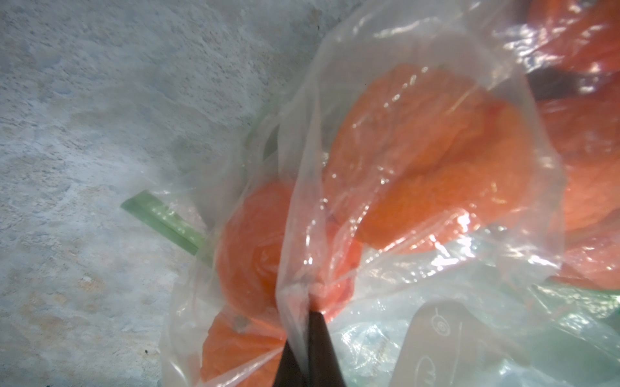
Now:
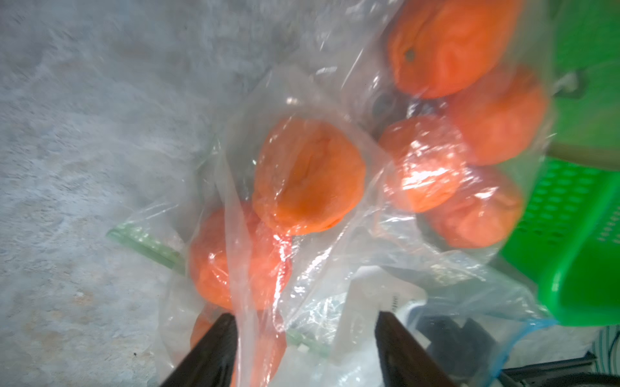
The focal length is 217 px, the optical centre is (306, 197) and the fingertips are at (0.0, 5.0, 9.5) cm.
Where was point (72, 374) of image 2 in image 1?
[75, 364]
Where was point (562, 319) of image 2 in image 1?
out of view
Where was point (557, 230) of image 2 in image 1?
out of view
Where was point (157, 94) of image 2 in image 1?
[202, 25]
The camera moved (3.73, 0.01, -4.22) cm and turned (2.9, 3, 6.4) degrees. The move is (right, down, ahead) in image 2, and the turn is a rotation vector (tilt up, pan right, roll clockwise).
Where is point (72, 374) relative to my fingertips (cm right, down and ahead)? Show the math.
Same point in image 1: (75, 364)
Lens distortion: small
With the camera's turn undone = (75, 364) rotated by (-2.9, -3, -6.4) degrees = (61, 422)
Parallax in y = 422 - 374 = 48 px
Pixels from centre = 422 - 197 = 225 px
Depth = (focal length * move down - pixels from centre * move ahead) / parallax = (217 * 0.01 - 225 * (-4.22)) / 48 = (2.17 - (-949.5)) / 48 = 951.67 / 48 = 19.8 cm
Right of the camera ~ -21.5 cm
Down from the camera ~ 15.2 cm
From the fingertips = (right, down, depth) - fingertips = (-21.5, 15.2, 19.8) - (0.0, 5.0, 9.5) = (-21.5, 10.2, 10.3) cm
Is that point where the fingertips would close? no
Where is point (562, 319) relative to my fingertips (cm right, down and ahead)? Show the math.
Same point in image 1: out of view, so can't triangulate
Estimated depth ~ 19.0 cm
Right of the camera ~ 22.5 cm
Down from the camera ~ 10.0 cm
From the fingertips = (right, down, depth) - fingertips = (22.5, 10.0, 19.0) - (0.0, 5.0, 9.5) = (22.5, 5.0, 9.5) cm
Is that point where the fingertips would close? no
